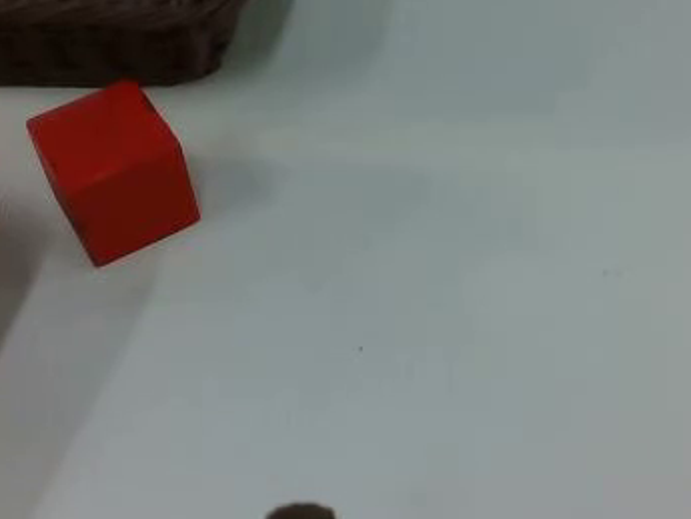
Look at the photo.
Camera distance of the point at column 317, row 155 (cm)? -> 55.0 cm
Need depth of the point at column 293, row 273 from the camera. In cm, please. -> 50.6 cm
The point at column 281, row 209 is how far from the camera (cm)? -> 53.0 cm
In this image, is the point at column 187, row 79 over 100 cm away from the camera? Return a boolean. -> false
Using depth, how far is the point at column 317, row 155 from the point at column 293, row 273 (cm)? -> 6.9 cm
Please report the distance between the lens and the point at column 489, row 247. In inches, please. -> 19.9 in
